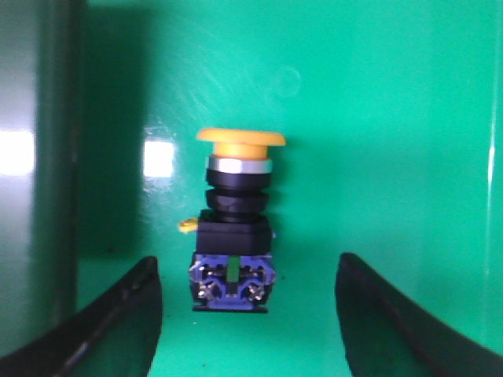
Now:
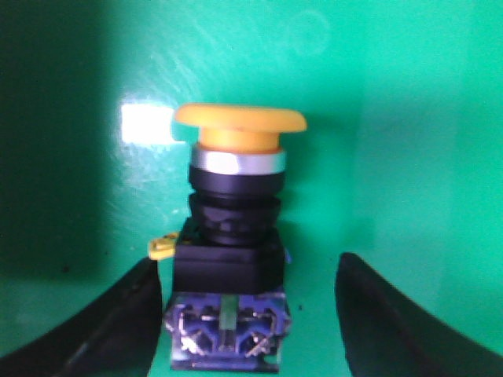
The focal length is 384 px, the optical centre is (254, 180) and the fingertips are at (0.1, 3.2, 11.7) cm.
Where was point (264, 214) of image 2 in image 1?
[258, 201]
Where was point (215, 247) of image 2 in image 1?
[225, 223]
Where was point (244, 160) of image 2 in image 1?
[245, 164]
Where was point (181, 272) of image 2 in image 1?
[201, 240]
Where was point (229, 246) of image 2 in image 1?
[234, 223]
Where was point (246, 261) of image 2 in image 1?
[246, 232]
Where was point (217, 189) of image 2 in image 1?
[227, 184]
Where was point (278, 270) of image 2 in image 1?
[267, 241]
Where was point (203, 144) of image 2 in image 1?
[217, 154]
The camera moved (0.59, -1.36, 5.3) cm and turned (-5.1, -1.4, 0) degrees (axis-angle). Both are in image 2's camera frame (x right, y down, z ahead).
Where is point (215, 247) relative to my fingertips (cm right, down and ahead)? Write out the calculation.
Same point in image 1: (225, 223)
Lens distortion: small
With the camera's turn undone = (225, 223) rotated by (5.1, 1.4, 0) degrees = (235, 189)
Shift in y = 189 - 247 = -58 px
Pixels from centre = 189 - 180 = 9 px
Depth = (focal length × move down - pixels from centre × move ahead) / shift = (384 × (-1.36) - 9 × 5.3) / (-58) = (-522.24 - 47.7) / (-58) = -569.94 / (-58) = 9.8 cm
Right of the camera = (x - centre x) × depth / focal length = (215 - 254) × 9.8 / 384 = -1.0 cm
Down from the camera = (y - centre y) × depth / focal length = (247 - 180) × 9.8 / 384 = 1.7 cm
From the fingertips = (right, down, depth) - fingertips = (-1.0, 1.7, 9.8) - (0.1, 3.2, 11.7) = (-1.1, -1.5, -1.9) cm
Between the fingers? no
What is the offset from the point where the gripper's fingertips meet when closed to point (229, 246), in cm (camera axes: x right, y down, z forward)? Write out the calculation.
Same point in image 1: (234, 223)
Lens distortion: small
With the camera's turn undone = (234, 223) rotated by (5.1, 1.4, 0) degrees = (243, 189)
Shift in y = 189 - 246 = -57 px
Pixels from centre = 189 - 180 = 9 px
Depth = (focal length × move down - pixels from centre × move ahead) / shift = (384 × (-1.36) - 9 × 5.3) / (-57) = (-522.24 - 47.7) / (-57) = -569.94 / (-57) = 10.0 cm
Right of the camera = (x - centre x) × depth / focal length = (229 - 254) × 10.0 / 384 = -0.7 cm
Down from the camera = (y - centre y) × depth / focal length = (246 - 180) × 10.0 / 384 = 1.7 cm
From the fingertips = (right, down, depth) - fingertips = (-0.7, 1.7, 10.0) - (0.1, 3.2, 11.7) = (-0.8, -1.5, -1.7) cm
Between the fingers? no
